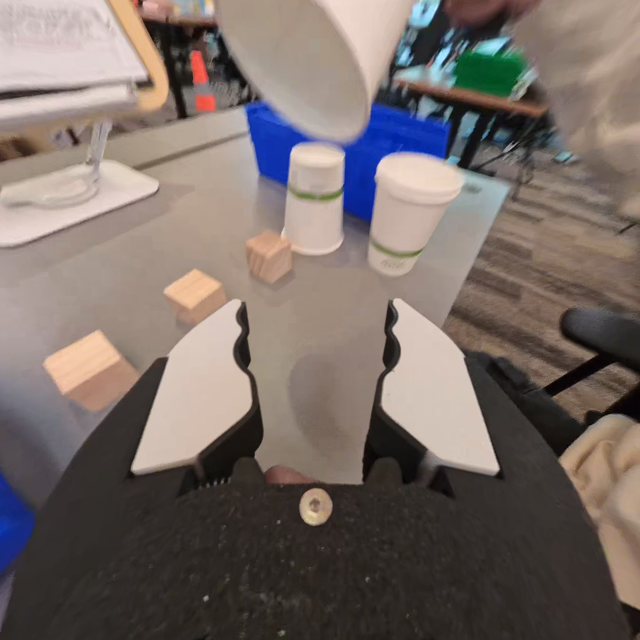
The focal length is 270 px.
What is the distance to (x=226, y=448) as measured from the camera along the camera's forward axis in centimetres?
6.5

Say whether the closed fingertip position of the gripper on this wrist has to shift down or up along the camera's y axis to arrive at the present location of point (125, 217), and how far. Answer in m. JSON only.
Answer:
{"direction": "up", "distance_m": 0.140}

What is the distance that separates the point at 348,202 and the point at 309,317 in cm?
23.7

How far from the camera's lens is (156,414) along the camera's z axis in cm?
7.0

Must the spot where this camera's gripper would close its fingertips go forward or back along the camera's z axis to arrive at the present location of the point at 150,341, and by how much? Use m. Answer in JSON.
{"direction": "forward", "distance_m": 0.120}

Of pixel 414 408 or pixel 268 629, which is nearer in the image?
pixel 268 629

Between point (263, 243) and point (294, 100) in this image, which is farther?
point (263, 243)

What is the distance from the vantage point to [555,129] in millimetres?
283

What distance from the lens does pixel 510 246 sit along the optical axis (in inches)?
69.80

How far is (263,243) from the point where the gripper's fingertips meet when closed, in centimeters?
19.8

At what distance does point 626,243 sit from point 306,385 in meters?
2.808

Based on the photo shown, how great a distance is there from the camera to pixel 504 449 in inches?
2.45

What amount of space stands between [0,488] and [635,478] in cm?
52.3

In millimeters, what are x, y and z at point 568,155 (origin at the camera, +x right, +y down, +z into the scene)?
(2739, -1813, 2960)

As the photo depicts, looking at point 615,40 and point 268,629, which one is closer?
point 268,629

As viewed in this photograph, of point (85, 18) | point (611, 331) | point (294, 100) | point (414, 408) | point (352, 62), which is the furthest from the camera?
point (611, 331)

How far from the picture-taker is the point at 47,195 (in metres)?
0.393

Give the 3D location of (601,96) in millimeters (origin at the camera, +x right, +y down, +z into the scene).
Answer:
(246, -195, 234)

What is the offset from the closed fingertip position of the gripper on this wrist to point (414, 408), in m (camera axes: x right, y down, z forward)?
(0.026, 0.033, -0.072)

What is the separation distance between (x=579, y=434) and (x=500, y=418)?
46.3cm

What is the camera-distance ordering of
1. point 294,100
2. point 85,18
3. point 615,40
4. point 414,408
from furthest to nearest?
point 85,18
point 615,40
point 294,100
point 414,408

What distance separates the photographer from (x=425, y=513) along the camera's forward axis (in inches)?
1.89

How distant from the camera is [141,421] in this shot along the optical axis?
68 millimetres

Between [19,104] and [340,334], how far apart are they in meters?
0.397

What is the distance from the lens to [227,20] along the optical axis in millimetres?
120

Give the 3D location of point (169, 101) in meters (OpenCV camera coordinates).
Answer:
(-1.798, -2.600, 3.201)

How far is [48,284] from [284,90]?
1.089 feet
